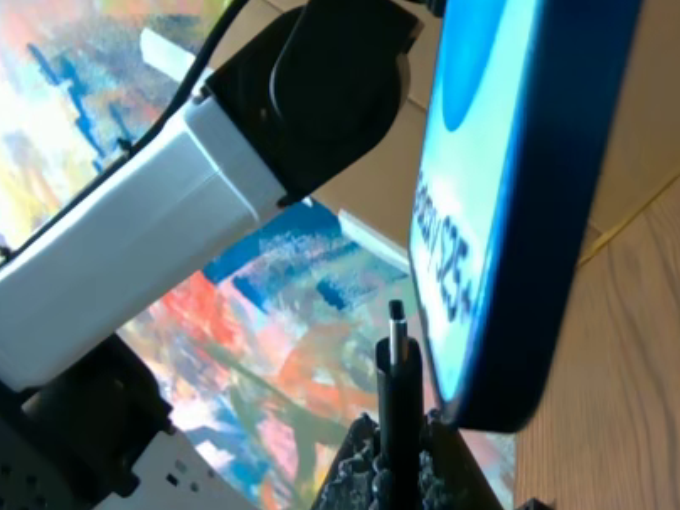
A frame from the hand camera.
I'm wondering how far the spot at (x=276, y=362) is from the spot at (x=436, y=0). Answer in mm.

960 millimetres

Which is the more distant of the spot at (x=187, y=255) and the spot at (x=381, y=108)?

the spot at (x=187, y=255)

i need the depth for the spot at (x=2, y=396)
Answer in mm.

274 millimetres

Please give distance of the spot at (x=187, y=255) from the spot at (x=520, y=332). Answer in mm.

214 millimetres

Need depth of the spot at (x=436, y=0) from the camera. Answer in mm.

206 millimetres

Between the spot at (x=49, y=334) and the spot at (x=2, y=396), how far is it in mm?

41 millimetres

